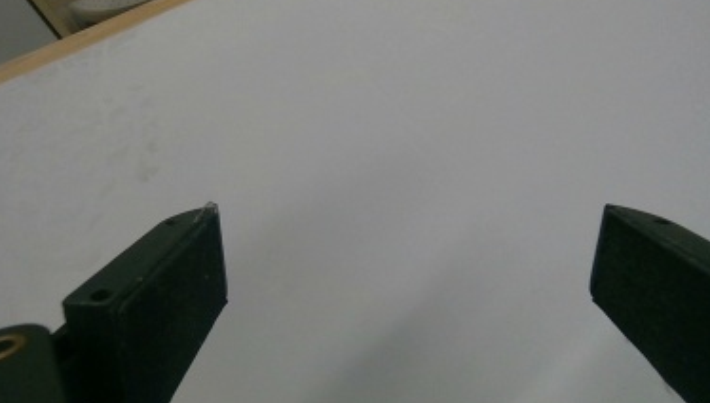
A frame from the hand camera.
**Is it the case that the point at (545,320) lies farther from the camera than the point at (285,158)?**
nope

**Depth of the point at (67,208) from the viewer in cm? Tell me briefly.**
Maybe 22.2 centimeters.

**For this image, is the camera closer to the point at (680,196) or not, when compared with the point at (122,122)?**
yep

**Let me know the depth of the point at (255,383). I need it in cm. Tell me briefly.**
15.0 centimeters from the camera.

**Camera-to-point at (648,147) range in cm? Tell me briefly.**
Roughly 18.8 centimeters.

